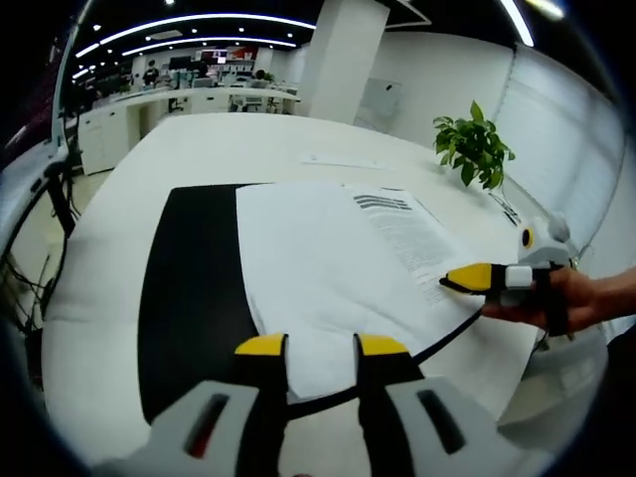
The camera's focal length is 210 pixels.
Check whether point (x=349, y=176) lies at a greater depth than point (x=237, y=253).
[1] No
[2] Yes
[2]
Estimate how far from the lens point (x=399, y=160) is.
[1] 36.0 cm
[2] 70.7 cm
[3] 139.0 cm
[2]
camera to point (x=222, y=298) distance pls
[1] 17.2 cm
[2] 24.4 cm
[1]
